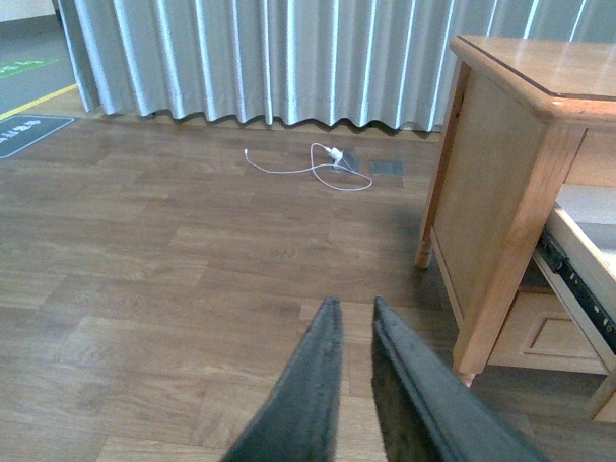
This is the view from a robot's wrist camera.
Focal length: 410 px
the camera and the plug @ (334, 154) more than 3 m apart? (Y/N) N.
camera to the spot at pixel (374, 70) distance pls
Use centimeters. 164.3 cm.
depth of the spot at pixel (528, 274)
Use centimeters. 50.9 cm.
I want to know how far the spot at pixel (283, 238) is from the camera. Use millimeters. 1090 mm.
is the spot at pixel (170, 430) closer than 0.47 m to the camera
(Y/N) N.
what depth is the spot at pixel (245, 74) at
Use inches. 65.0 in.
